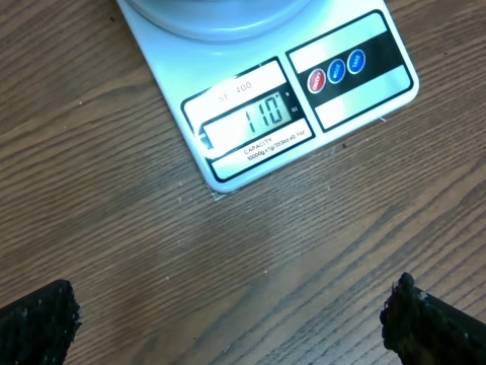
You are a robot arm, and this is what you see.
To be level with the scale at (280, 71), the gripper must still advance 0.14 meters.
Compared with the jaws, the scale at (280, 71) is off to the right.
